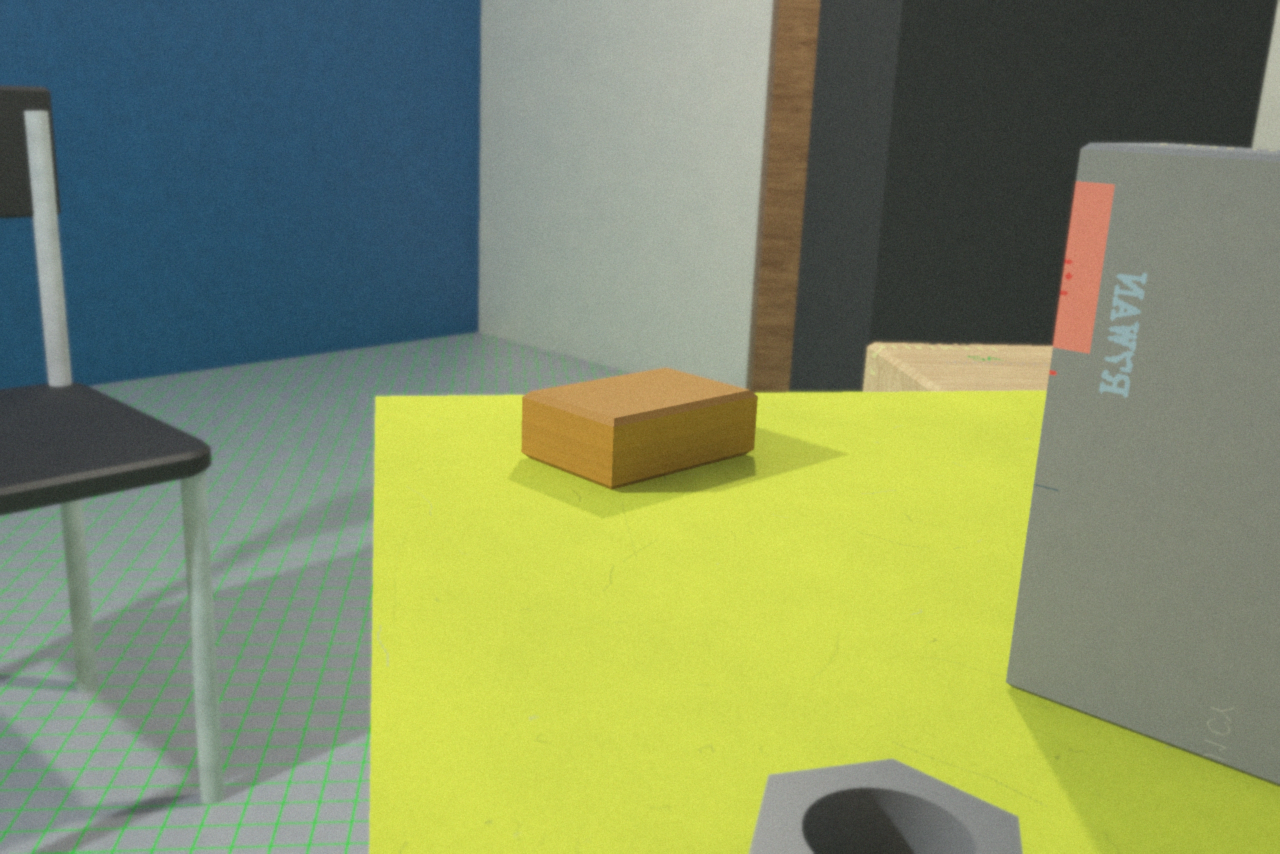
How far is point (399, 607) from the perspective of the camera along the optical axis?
195mm

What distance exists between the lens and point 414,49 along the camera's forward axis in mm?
3929

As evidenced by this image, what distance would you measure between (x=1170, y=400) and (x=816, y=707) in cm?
6.3

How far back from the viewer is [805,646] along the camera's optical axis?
187mm

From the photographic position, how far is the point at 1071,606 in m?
0.17

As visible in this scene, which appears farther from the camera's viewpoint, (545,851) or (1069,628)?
(1069,628)

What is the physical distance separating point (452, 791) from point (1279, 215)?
0.398 feet

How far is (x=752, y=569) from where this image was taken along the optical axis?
217mm

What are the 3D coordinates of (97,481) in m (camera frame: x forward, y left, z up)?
(1.275, 0.583, -0.059)

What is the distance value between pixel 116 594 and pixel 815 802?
2160mm

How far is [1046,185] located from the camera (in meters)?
1.40

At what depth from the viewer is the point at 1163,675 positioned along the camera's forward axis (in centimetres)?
16.1

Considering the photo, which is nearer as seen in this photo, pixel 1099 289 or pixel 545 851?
pixel 545 851

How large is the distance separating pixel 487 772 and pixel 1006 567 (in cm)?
11.7

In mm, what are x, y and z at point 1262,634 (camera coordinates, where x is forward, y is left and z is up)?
(151, -79, -26)

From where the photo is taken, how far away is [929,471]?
280 millimetres

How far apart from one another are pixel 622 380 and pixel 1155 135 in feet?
4.31

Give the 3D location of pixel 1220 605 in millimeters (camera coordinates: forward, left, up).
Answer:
(154, -75, -23)

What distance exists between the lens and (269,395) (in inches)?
133.32

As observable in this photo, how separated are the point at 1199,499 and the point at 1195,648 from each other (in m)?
0.02
